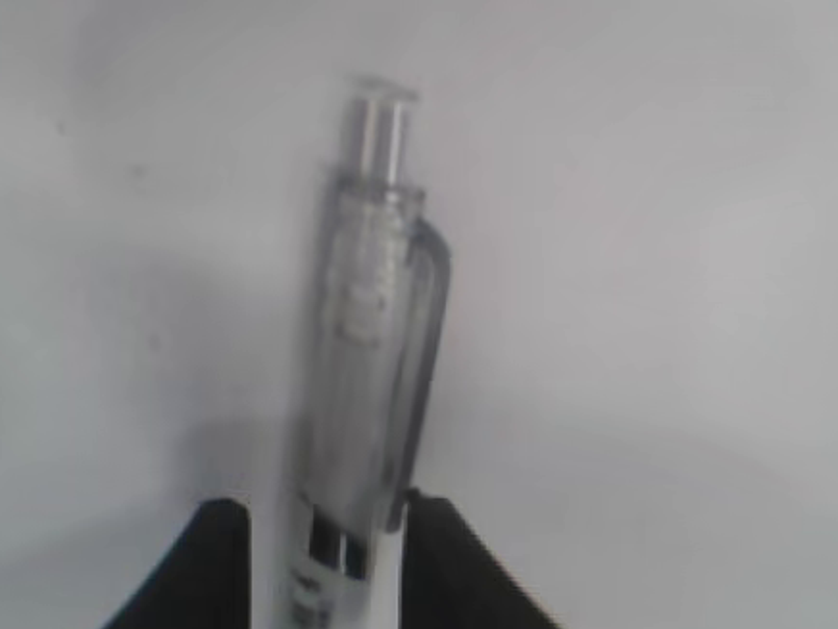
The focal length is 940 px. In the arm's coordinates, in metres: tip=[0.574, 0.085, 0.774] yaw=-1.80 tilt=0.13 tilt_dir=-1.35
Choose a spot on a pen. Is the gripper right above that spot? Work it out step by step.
Pen: at (360, 406)
Spot straight below the gripper: (323, 546)
Offset right in the image ≈ 0.004 m
Offset up in the image ≈ 0.021 m
Image right, in the arm's axes = (cos(yaw), sin(yaw)) = (cos(-1.80), sin(-1.80)) = (-0.227, -0.974)
Image up, in the arm's axes = (-sin(yaw), cos(yaw)) = (0.974, -0.227)
Move = offset right × image right + offset up × image up = 0.004 × (-0.227, -0.974) + 0.021 × (0.974, -0.227) = (0.020, -0.009) m
Goal = tip + move = (0.574, 0.085) + (0.020, -0.009) = (0.594, 0.076) m
Distance to move = √(0.020² + (-0.009)²) = 0.022 m
Lined up (within 0.02 m)? 0.022 ≥ 0.02, so no
